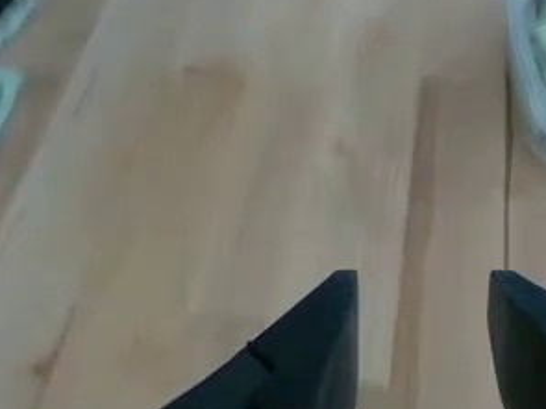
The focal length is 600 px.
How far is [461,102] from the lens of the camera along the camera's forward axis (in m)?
0.286

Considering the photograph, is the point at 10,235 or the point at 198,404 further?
the point at 10,235

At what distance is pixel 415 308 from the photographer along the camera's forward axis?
0.241m

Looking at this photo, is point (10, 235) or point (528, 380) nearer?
point (528, 380)

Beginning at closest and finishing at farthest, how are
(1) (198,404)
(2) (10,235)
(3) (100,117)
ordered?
1. (1) (198,404)
2. (2) (10,235)
3. (3) (100,117)

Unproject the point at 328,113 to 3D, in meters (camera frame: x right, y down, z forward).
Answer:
(0.028, -0.044, 0.293)

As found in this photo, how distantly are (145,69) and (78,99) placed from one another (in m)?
0.035

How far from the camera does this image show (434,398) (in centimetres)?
22.3

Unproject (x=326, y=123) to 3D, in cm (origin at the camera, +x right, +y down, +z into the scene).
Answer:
(2.6, -3.9, 29.1)

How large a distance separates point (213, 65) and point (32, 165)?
9.7 centimetres

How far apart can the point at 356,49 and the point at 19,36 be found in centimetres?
17.7

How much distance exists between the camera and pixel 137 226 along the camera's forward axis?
27.7cm

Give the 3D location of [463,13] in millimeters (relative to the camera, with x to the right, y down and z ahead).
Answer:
(103, -104, 314)

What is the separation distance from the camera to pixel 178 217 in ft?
0.908

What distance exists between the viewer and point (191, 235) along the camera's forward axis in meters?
0.271

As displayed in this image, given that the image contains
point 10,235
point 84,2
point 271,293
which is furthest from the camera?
point 84,2

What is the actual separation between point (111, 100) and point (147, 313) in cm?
11.4

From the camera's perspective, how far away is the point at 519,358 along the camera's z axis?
0.271 feet

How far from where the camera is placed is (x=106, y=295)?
10.38 inches

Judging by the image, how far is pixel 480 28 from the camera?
0.308 metres

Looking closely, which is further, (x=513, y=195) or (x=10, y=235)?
(x=10, y=235)

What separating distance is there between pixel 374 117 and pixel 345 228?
61mm

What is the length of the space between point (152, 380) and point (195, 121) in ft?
0.401
